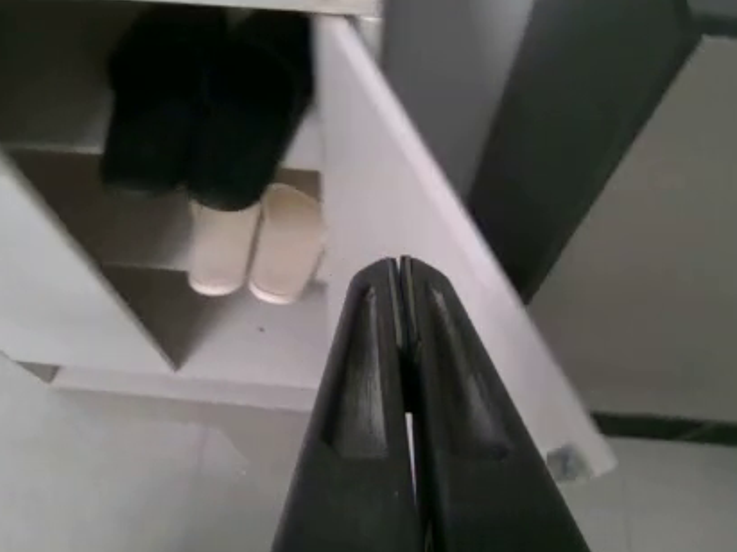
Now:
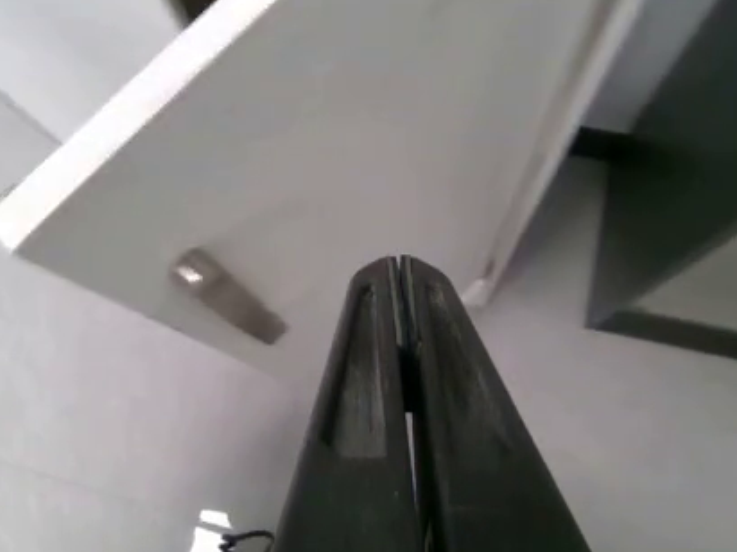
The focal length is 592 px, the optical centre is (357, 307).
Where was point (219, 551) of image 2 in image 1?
out of view
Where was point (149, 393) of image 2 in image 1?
[35, 545]
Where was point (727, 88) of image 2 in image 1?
[489, 227]
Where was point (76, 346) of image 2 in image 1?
out of view
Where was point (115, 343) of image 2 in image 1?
out of view
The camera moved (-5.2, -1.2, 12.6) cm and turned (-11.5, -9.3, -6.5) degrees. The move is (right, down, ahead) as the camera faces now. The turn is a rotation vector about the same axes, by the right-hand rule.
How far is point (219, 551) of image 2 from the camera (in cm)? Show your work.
Match in image 1: out of view, so can't triangulate
Depth ≈ 100.2 cm
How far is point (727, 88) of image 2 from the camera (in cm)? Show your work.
Match in image 1: (489, 227)
Lens distortion: small
Without the rotation = (489, 227) rotated by (11.5, 9.3, 6.5) degrees = (620, 116)
Disparity in x = 620 - 727 = -107 px
Pixels from centre = 620 - 357 = 263 px
Depth = (focal length · move right - pixels from centre · move ahead) / disparity = (592 · (-5.2) - 263 · 12.6) / (-107) = (-3078.4 - 3313.8) / (-107) = -6392.2 / (-107) = 59.7 cm
